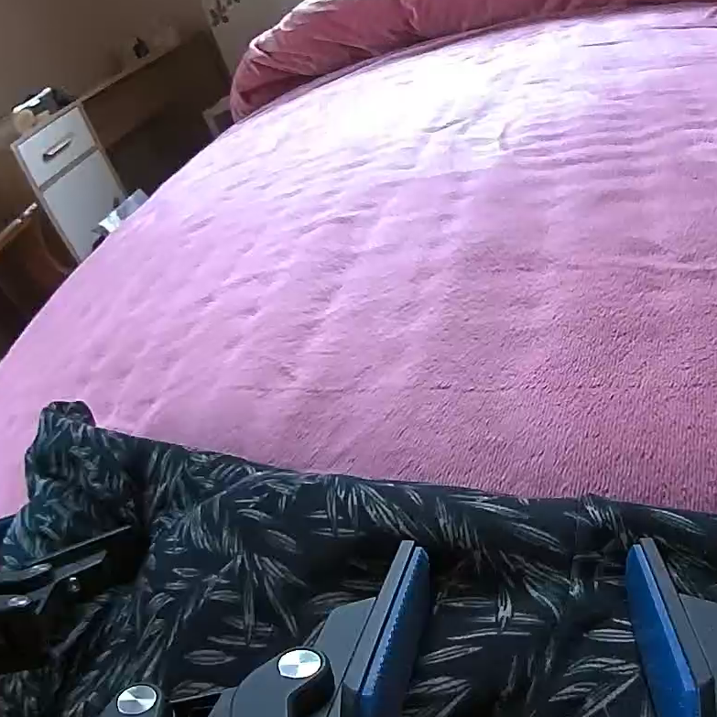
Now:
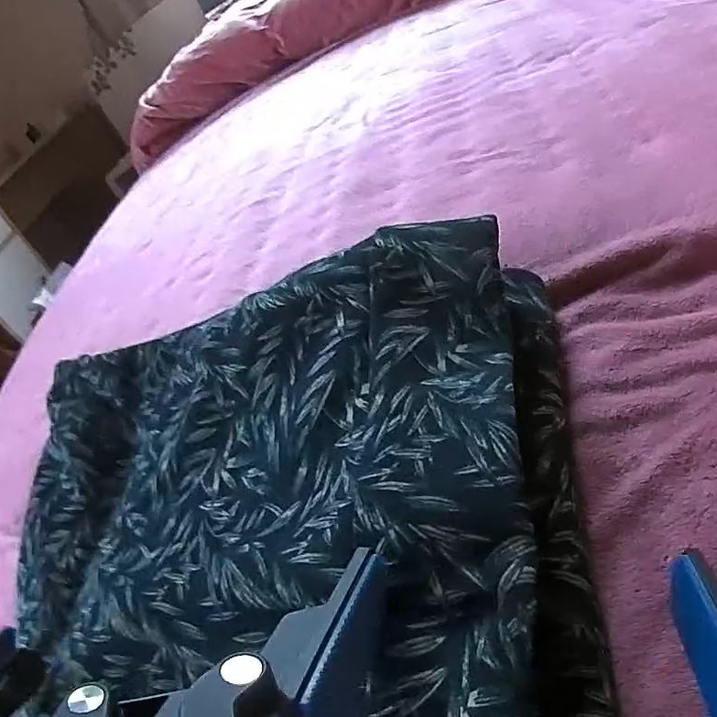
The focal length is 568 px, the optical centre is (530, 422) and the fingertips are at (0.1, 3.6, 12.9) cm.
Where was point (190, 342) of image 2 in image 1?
[224, 482]
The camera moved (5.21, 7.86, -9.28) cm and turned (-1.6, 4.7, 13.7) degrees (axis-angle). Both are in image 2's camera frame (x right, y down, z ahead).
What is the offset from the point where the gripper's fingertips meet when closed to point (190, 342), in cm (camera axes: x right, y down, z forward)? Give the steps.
Match in image 1: (224, 482)
Lens distortion: too large to triangulate
Depth ≈ 22.3 cm
Right of the camera ≈ -15.5 cm
Down from the camera ≈ -3.7 cm
Offset = (right, down, depth) - fingertips = (-15.5, -3.7, 22.3) - (0.1, 3.6, 12.9) = (-15.6, -7.3, 9.4) cm
If I closed now, would that point be between the fingertips? no
